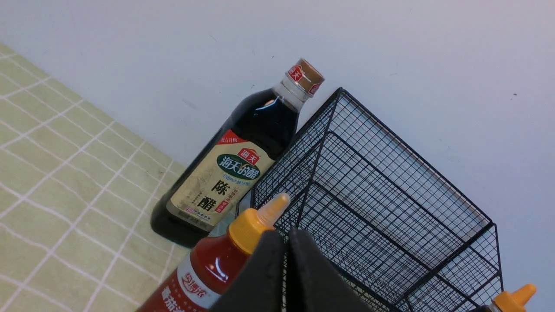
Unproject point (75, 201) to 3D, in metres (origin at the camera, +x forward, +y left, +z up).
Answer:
(0.387, 0.200, -0.040)

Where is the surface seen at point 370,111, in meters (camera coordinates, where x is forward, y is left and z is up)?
(0.566, -0.132, 0.072)

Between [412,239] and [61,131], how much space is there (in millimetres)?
551

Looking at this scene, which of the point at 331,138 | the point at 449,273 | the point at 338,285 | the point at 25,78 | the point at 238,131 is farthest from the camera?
the point at 449,273

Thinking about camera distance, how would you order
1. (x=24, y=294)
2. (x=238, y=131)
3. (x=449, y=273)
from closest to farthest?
(x=24, y=294) < (x=238, y=131) < (x=449, y=273)

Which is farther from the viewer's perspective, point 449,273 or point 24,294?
point 449,273

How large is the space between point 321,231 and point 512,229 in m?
0.318

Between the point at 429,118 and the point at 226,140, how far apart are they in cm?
32.6

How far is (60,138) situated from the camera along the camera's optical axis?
444 millimetres

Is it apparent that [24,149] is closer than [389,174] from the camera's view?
Yes

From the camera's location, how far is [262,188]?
0.600m

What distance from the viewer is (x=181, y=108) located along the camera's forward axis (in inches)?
21.93

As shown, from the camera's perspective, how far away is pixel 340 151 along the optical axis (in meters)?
0.594

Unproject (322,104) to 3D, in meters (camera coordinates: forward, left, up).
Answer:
(0.559, -0.061, 0.081)

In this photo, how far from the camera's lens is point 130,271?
0.369 m

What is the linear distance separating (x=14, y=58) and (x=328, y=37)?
0.404 m

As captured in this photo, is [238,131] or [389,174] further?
[389,174]

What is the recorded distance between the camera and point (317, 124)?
0.558 m

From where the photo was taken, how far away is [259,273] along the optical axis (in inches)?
3.47

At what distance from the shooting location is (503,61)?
0.533 meters

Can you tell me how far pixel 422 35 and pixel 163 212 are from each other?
1.293 ft

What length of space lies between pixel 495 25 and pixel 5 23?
632 millimetres

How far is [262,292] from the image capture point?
0.081 m
